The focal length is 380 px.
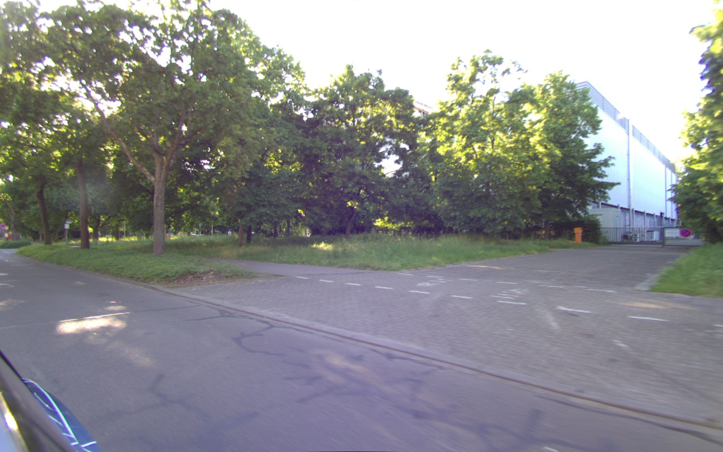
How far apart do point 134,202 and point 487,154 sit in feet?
88.3

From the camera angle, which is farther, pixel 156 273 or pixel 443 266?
pixel 443 266

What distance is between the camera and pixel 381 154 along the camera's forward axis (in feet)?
69.4

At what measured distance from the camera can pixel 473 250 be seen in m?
19.4

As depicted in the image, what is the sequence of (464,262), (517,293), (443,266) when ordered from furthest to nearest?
(464,262), (443,266), (517,293)

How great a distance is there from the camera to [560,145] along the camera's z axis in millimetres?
25218

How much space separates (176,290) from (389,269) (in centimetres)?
637

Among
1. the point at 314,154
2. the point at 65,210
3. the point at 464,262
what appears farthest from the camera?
the point at 65,210

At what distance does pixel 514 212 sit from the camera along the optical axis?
2061cm

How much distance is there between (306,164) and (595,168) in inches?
761

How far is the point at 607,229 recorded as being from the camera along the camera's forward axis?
31686mm

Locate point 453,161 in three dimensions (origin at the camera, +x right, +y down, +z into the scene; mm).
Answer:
(5670, -3624, 21939)

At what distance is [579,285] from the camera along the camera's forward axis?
339 inches

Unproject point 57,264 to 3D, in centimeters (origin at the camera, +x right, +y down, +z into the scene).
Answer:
(-1572, 201, 1976)

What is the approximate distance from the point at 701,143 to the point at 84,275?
3877cm

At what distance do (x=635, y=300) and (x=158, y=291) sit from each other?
11220 mm

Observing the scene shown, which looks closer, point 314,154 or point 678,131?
point 314,154

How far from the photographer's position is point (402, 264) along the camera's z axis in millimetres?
13135

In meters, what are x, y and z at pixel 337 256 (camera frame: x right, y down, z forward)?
(-0.74, 1.28, 15.44)

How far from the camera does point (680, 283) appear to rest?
25.6 feet

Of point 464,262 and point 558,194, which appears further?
point 558,194

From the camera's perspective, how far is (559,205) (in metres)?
26.4

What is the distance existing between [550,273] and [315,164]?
13.0m
